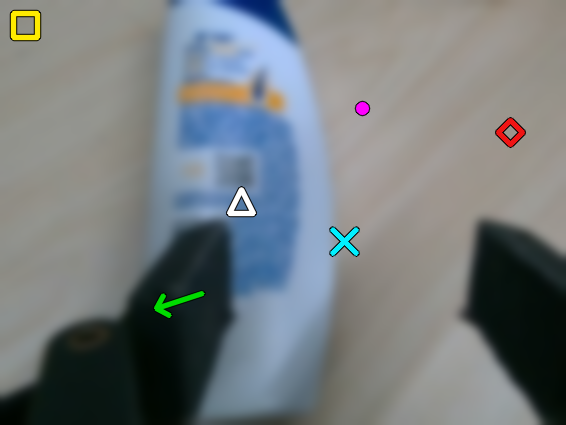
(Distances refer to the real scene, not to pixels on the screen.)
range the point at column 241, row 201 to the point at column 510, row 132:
0.135 meters.
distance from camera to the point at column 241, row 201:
0.132 meters.
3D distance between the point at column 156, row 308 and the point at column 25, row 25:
0.192 meters.
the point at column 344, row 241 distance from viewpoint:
0.166 meters.
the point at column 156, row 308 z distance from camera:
0.069 meters.
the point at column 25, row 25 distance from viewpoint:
0.205 meters.
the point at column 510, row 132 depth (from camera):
0.193 meters.
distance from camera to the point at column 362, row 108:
0.194 meters.
